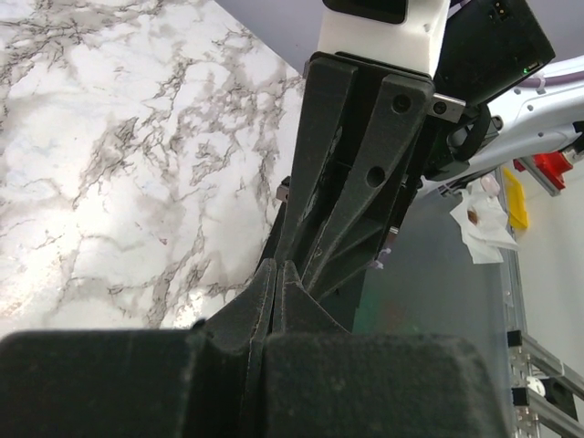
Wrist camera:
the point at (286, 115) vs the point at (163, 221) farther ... point at (286, 115)
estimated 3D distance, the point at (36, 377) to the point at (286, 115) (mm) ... 573
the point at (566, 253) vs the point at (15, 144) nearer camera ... point at (15, 144)
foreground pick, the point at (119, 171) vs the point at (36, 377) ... point at (36, 377)
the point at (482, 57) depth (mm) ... 203
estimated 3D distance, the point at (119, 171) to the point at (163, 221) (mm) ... 70
